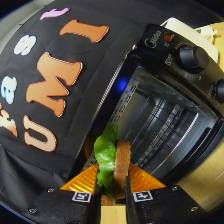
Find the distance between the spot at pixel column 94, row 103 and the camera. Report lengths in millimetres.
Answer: 540
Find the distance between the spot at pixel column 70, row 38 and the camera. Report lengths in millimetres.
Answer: 443
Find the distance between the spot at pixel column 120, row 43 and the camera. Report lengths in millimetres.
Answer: 451
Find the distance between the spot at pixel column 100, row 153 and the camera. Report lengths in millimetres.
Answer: 123
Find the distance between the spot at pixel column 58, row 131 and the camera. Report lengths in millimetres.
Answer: 589
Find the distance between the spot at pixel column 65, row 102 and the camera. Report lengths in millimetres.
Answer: 539
